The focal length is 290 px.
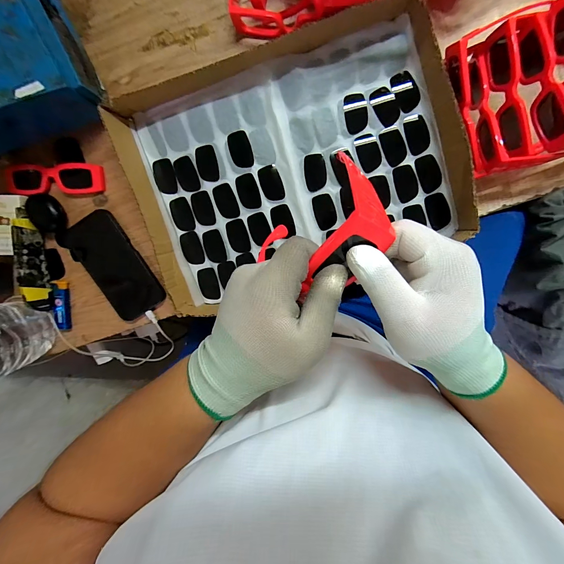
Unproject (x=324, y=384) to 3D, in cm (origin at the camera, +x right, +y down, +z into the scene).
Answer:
(4.0, 9.2, 26.5)

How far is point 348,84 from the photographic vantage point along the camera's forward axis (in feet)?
1.22

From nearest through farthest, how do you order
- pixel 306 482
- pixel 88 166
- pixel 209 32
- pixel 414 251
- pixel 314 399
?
pixel 414 251, pixel 306 482, pixel 314 399, pixel 209 32, pixel 88 166

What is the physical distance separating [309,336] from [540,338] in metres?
0.48

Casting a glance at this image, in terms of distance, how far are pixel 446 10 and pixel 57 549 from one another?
669 mm

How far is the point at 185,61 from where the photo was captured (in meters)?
0.41

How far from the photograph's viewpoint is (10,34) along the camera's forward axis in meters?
0.33

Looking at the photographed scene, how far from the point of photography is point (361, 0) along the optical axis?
0.30 m

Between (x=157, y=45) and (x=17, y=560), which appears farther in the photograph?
(x=157, y=45)

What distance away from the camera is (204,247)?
44.2 centimetres

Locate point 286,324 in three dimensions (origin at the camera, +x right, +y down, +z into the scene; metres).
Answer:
(0.004, 0.027, 0.189)

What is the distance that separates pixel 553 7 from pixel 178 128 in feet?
1.52

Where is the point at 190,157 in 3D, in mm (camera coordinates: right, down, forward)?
(-129, -181, 420)

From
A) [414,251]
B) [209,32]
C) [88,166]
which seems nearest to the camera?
[414,251]

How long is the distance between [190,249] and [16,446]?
1.604 ft

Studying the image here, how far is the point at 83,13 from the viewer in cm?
41.1

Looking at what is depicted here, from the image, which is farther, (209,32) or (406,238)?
(209,32)

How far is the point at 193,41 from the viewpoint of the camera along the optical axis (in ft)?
1.31

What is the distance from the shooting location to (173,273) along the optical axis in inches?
16.87

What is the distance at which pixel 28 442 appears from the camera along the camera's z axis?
0.58 meters

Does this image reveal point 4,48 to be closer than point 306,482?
No

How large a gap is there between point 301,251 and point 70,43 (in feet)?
1.50

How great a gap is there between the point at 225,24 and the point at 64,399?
0.76 m
